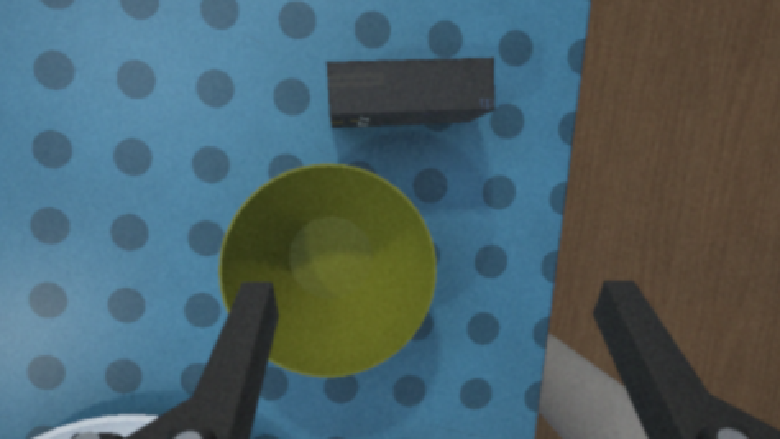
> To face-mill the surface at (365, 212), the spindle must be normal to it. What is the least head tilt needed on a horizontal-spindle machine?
approx. 34 deg
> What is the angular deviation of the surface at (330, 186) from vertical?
approx. 30 deg
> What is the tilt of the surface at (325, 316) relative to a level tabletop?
approx. 55 deg
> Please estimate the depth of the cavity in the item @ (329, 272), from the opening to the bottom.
approx. 4.1 cm
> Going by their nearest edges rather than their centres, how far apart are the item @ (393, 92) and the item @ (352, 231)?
approx. 1.9 cm
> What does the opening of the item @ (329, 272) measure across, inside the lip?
approx. 8.8 cm
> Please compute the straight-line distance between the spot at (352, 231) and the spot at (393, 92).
approx. 7.4 cm
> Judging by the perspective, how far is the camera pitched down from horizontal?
approx. 83 deg
